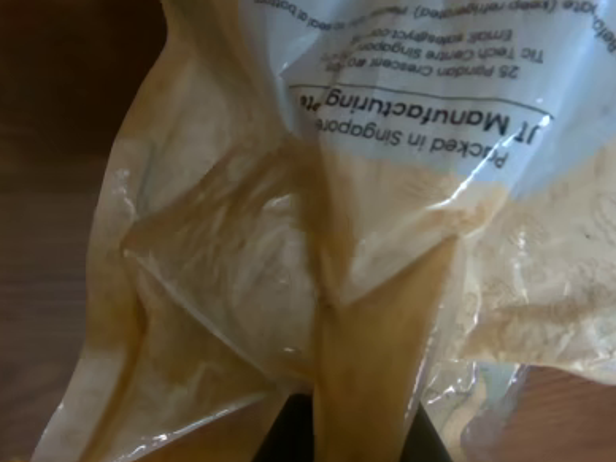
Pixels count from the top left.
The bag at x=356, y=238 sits 6.8 cm from the camera.
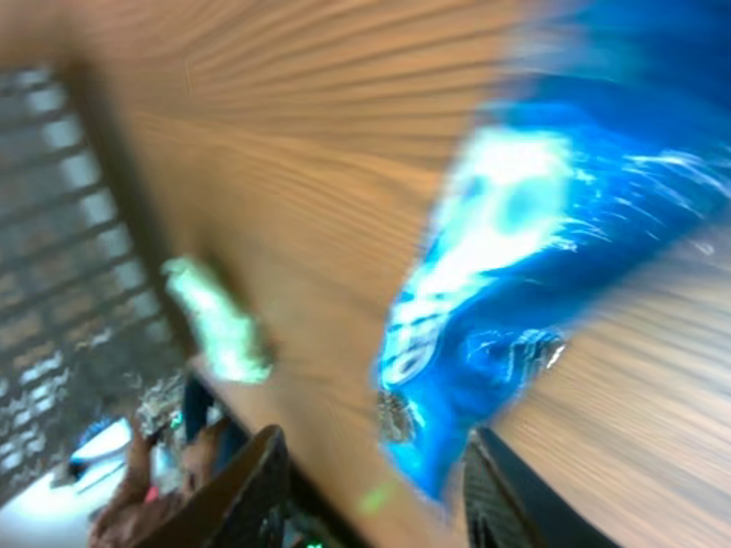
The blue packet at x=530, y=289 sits 12.7 cm from the camera.
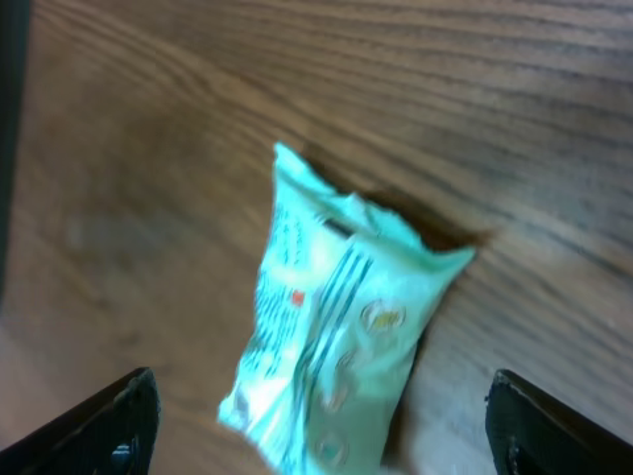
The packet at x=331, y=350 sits 14.3 cm from the camera.
